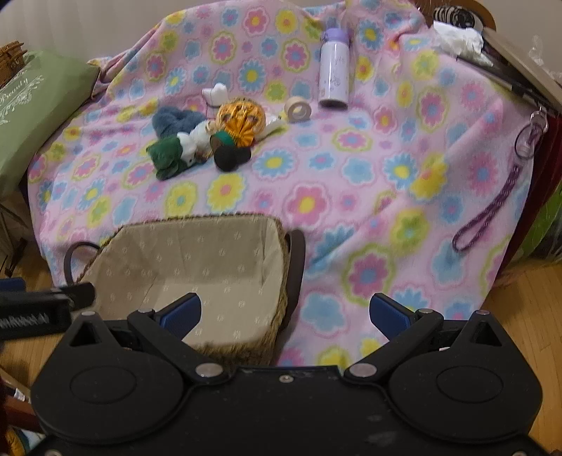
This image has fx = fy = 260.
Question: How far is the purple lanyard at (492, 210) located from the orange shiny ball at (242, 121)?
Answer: I'd say 36.1cm.

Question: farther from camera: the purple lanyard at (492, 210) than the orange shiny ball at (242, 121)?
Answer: no

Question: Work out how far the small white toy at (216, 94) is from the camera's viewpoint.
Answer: That's 44.1cm.

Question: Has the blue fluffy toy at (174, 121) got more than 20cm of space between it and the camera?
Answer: yes

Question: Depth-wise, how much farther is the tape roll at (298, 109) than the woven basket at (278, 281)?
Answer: Roughly 21.5cm farther from the camera.

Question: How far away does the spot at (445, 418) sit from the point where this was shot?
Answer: Its depth is about 3.5cm.

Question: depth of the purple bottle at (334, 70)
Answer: About 45.1cm from the camera.

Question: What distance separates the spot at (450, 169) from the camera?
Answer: Estimated at 23.2cm.

